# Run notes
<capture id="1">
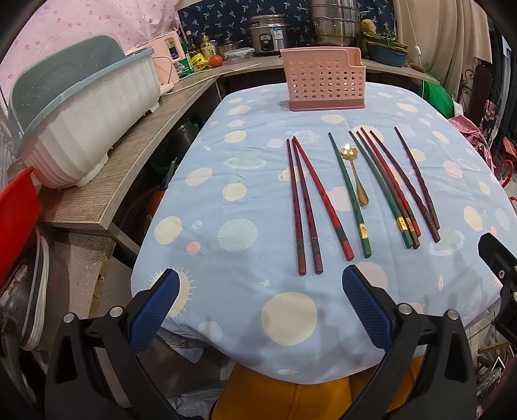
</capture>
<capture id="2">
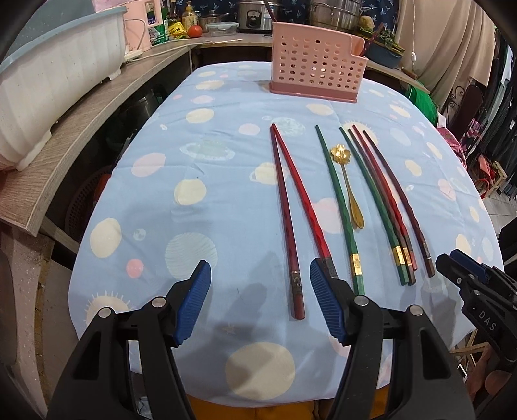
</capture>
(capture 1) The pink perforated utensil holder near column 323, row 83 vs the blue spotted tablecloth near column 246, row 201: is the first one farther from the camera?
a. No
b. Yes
b
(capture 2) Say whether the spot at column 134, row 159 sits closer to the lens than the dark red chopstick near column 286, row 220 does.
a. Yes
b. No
b
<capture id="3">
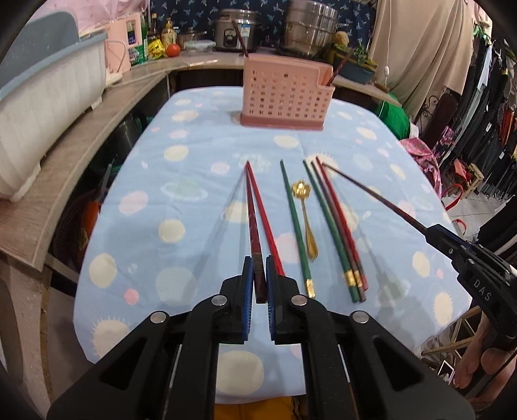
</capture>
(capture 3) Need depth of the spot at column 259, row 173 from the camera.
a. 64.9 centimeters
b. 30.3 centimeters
b
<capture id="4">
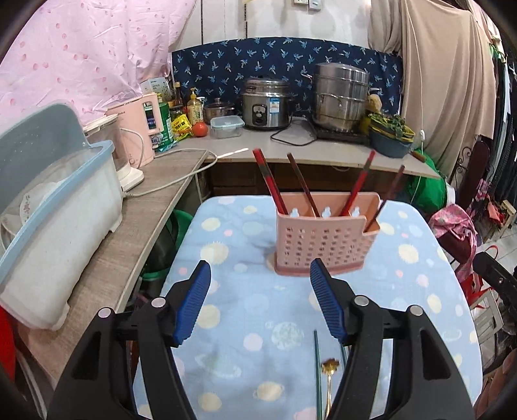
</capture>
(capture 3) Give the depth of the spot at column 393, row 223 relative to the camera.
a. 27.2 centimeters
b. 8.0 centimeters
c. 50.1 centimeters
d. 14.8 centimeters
a
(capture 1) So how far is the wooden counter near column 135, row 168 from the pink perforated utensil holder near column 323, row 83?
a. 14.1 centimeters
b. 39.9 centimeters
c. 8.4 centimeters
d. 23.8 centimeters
b
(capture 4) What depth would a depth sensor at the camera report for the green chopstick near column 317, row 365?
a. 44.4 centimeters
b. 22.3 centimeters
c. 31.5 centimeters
b
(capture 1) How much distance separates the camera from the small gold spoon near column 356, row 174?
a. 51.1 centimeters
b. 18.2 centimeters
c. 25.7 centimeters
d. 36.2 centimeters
c
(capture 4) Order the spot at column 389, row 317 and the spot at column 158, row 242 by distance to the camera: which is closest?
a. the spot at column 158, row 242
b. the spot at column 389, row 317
b
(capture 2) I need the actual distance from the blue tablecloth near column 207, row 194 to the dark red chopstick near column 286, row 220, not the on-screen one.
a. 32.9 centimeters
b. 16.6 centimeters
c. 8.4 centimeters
c
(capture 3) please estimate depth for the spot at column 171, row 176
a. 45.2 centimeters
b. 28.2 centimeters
b
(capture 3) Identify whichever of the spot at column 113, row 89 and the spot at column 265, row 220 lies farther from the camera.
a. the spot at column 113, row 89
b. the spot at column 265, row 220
a
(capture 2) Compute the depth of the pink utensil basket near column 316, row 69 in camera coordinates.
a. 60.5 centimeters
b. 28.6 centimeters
b
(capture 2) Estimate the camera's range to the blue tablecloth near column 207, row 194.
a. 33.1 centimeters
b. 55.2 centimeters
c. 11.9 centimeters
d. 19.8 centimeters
d
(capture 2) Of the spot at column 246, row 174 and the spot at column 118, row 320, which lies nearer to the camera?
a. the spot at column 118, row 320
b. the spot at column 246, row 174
a
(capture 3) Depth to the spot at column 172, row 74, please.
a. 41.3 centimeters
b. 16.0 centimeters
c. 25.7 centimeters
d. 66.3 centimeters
d
